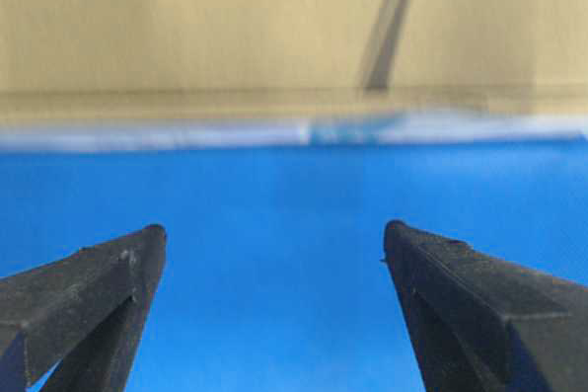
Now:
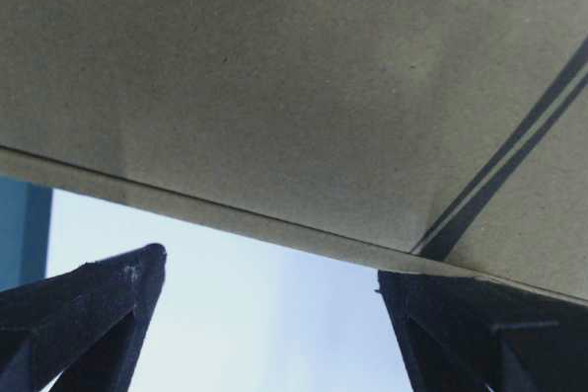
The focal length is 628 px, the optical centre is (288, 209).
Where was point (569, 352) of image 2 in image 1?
on the gripper
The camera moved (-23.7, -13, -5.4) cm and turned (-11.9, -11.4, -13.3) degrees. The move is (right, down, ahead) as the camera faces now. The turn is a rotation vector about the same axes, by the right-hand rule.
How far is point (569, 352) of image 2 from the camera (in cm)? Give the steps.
Same point in image 1: it moves with the camera, so can't triangulate
Depth ≈ 8.4 cm
